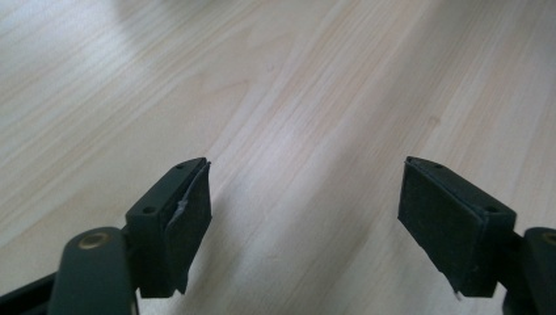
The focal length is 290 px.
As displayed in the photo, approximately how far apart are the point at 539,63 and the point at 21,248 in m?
0.263

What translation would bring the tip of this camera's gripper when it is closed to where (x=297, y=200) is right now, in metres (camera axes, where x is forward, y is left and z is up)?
(0.007, 0.002, -0.010)

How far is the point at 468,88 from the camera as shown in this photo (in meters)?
0.147

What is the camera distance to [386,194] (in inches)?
4.83

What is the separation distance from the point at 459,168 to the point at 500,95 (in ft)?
0.173

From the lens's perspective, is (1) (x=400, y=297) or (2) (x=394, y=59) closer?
(1) (x=400, y=297)

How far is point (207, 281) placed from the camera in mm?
107

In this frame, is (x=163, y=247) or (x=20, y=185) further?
(x=20, y=185)

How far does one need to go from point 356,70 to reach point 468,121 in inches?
2.39

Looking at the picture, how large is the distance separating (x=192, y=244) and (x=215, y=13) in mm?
134

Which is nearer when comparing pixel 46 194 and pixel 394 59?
pixel 46 194

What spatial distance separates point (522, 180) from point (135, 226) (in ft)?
0.511

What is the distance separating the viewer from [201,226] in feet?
0.285

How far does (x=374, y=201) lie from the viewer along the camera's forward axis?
122 mm

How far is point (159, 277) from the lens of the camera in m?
0.066

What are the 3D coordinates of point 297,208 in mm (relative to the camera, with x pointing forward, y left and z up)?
(119, -8, -21)

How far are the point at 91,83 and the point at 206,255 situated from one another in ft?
0.338

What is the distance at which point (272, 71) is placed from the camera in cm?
14.6

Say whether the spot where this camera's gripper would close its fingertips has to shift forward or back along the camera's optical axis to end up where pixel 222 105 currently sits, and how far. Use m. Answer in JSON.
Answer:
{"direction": "forward", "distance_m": 0.024}

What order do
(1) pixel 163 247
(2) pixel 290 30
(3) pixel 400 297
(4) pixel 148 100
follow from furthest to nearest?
(2) pixel 290 30
(4) pixel 148 100
(3) pixel 400 297
(1) pixel 163 247

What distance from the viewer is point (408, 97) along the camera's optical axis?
0.471 ft

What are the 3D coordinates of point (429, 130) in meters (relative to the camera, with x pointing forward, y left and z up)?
(0.136, -0.073, 0.013)

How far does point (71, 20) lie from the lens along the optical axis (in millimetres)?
155

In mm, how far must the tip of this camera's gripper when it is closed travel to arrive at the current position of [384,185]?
39

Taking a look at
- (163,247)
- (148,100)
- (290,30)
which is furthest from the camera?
(290,30)

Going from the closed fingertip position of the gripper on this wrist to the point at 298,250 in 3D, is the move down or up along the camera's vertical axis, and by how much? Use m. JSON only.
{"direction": "down", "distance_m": 0.029}

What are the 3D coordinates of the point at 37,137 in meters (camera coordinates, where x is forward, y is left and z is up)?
(0.127, 0.109, 0.009)
